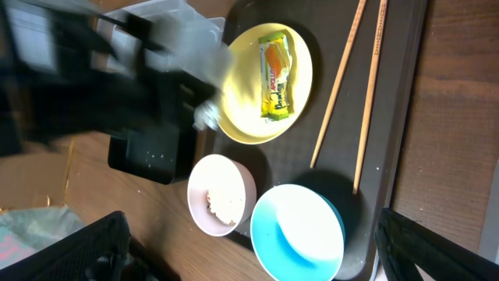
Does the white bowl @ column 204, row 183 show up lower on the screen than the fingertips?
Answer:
No.
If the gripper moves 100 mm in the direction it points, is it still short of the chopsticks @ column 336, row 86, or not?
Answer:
Yes
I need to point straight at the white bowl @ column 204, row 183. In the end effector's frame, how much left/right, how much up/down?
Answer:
Aligning the claw with the white bowl @ column 204, row 183 in the end effector's frame takes 74 mm to the left and 174 mm down.
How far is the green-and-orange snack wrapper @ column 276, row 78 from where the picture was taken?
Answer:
Roughly 374 mm.
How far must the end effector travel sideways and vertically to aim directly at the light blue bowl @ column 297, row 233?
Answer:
Jog 66 mm to the right and 186 mm down.
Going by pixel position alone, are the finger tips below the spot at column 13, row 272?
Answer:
No.
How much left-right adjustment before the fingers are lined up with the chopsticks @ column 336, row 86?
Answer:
From here, 112 mm to the right.
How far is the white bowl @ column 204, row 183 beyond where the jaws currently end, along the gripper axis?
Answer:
Around 285 mm to go.
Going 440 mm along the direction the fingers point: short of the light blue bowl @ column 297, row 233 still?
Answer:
No
